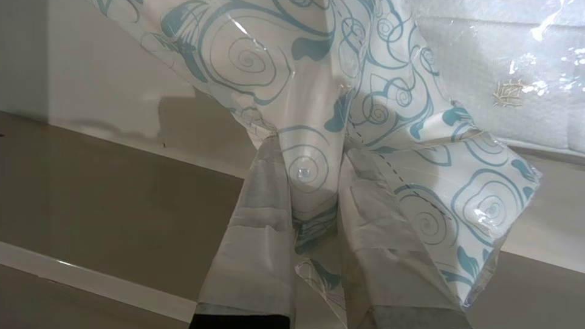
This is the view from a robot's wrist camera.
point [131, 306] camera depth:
19.6 cm
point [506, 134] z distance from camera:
25.6 cm
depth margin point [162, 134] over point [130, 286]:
11.6 cm
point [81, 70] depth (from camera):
31.9 cm
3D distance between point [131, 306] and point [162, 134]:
16.0 cm
